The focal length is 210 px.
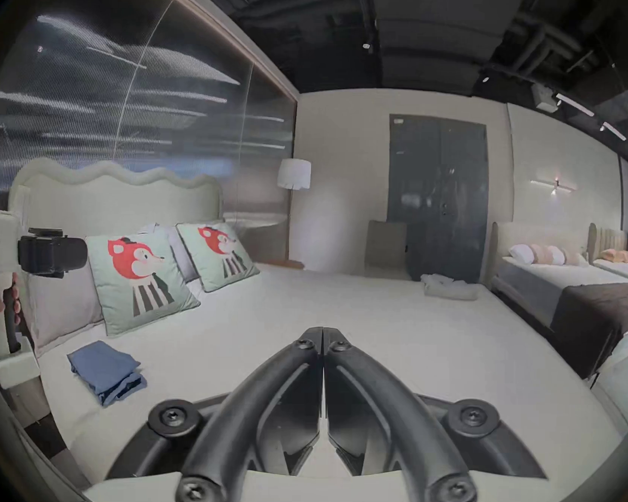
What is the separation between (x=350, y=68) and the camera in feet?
8.004

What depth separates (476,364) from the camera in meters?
0.448

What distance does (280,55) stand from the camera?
2.667 meters

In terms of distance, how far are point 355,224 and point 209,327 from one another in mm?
2434

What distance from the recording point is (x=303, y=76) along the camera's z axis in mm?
2691

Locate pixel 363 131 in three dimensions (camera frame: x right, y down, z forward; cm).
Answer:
(66.8, -165.1, 259.3)

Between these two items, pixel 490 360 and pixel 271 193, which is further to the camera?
pixel 271 193

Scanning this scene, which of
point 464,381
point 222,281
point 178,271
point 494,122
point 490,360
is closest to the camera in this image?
point 464,381

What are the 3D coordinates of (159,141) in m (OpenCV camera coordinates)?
(-1.019, -0.685, 1.030)

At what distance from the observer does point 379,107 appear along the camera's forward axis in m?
2.458

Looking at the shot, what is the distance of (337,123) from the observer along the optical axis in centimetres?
267.7

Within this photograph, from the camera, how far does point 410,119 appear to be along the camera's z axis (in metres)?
2.358

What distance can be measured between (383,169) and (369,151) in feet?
1.036

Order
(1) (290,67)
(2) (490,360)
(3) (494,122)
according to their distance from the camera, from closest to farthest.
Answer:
(2) (490,360) → (3) (494,122) → (1) (290,67)

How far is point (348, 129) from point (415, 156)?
1008 millimetres

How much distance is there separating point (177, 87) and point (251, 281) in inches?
57.74

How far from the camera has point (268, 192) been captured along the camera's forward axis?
2486 millimetres

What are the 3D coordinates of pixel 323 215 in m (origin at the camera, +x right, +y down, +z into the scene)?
(0.126, -0.490, 2.926)

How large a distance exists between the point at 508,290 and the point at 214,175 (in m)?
3.282

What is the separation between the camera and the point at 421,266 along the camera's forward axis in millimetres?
2676

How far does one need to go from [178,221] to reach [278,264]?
1040 millimetres

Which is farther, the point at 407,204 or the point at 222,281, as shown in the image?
the point at 407,204

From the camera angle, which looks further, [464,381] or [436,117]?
[436,117]
